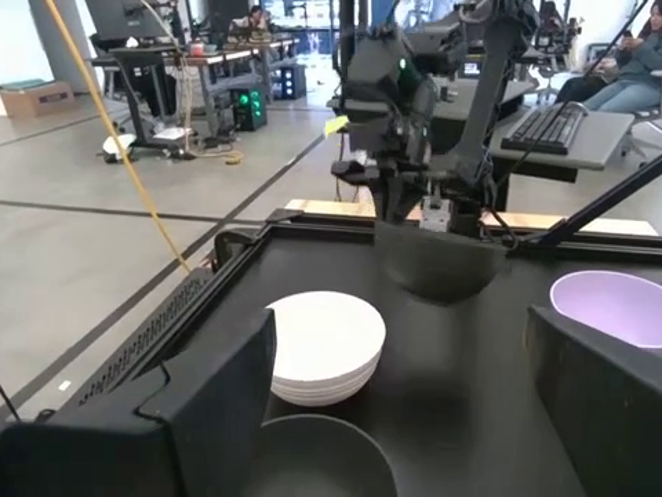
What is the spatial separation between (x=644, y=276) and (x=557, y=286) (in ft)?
0.815

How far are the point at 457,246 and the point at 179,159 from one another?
4187 mm

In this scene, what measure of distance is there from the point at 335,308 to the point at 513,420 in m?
0.227

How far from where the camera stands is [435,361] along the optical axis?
532 millimetres

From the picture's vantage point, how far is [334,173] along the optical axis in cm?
58.0

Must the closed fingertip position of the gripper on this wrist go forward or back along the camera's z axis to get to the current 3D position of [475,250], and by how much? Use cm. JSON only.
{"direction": "forward", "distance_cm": 33.4}

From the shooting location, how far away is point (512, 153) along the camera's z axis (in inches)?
41.88

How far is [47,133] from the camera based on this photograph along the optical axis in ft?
17.531

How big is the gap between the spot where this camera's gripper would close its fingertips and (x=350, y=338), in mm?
409

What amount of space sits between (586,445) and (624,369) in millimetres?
20

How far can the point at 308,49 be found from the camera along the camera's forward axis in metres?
5.592

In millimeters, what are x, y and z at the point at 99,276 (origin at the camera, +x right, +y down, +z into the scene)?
(-1209, 149, 2422)

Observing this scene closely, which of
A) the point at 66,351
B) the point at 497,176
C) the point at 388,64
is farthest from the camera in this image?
the point at 66,351

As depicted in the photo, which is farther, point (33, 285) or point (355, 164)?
point (33, 285)

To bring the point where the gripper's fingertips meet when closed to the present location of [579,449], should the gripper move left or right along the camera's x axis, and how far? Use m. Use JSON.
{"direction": "right", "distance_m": 0.030}

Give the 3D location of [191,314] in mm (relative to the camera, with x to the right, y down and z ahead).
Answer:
(-191, 90, 628)

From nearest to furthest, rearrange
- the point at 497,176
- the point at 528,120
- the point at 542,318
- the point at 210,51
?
the point at 542,318, the point at 497,176, the point at 528,120, the point at 210,51

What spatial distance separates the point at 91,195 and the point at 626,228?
3598 millimetres

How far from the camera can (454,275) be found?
45.2 cm

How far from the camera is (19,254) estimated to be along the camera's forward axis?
106.22 inches

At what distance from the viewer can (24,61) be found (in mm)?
5575

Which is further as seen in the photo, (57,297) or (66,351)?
(57,297)

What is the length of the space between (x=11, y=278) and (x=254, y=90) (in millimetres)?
3395

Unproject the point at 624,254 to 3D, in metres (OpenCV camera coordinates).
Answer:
(0.491, 0.010, 0.710)

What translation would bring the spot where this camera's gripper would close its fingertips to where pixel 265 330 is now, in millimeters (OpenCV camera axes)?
(-32, -2, -10)

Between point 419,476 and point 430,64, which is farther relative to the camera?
point 430,64

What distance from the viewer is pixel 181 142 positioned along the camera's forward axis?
4.290 m
